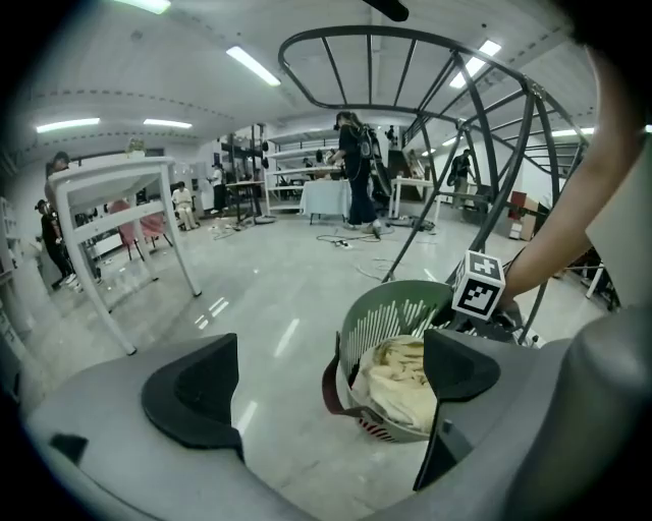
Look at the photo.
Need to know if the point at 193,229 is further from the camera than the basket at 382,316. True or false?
true
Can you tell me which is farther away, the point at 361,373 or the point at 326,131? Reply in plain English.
The point at 326,131 is farther.
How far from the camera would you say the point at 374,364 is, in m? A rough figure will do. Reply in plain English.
0.3 meters or so.
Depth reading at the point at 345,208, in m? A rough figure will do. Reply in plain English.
It's about 2.2 meters away.
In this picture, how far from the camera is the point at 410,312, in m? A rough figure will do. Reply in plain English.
About 0.4 meters from the camera.
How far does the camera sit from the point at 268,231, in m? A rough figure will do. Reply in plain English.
It's about 2.1 meters away.
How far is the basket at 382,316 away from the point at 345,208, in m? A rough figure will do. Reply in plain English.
Somewhere around 2.0 meters.
